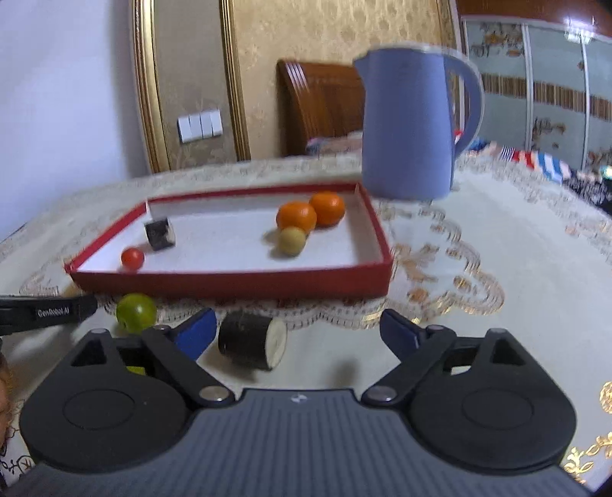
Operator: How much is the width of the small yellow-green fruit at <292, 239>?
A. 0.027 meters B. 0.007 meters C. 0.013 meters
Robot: A
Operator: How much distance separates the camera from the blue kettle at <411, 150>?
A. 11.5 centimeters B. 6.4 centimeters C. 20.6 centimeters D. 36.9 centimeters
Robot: D
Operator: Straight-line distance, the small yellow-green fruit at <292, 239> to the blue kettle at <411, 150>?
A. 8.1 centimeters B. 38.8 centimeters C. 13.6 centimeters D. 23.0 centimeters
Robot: D
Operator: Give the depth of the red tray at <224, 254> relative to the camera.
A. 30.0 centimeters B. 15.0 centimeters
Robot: A
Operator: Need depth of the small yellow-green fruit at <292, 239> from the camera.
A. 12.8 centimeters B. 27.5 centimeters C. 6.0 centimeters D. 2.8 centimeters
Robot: B
